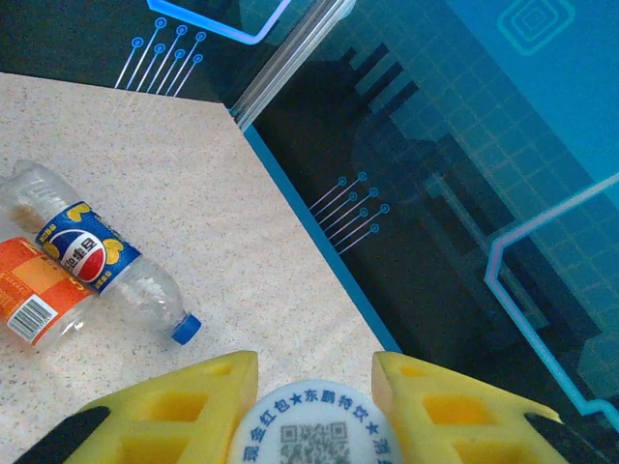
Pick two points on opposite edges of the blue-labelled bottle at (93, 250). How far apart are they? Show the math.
Actual size: about 22.0 cm
Opposite edges: (11, 177), (190, 338)
Size in pixels = sqrt((190 - 11)^2 + (338 - 177)^2) = 241 px
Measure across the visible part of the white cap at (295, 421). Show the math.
Actual size: about 2.6 cm
Opposite edges: (241, 421), (388, 421)
Size in pixels = 388 - 241 = 147 px
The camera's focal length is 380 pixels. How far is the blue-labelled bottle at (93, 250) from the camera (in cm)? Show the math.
Depth = focal length * actual size / size in pixels = 380 * 22.0 / 241 = 34.7 cm
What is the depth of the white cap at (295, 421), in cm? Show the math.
Depth = focal length * actual size / size in pixels = 380 * 2.6 / 147 = 6.7 cm
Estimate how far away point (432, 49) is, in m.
0.600
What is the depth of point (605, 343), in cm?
55.0
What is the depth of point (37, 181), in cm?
34.1
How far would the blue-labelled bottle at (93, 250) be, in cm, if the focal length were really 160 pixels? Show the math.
Depth = focal length * actual size / size in pixels = 160 * 22.0 / 241 = 14.6 cm
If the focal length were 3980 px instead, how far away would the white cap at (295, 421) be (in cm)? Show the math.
Depth = focal length * actual size / size in pixels = 3980 * 2.6 / 147 = 70.4 cm
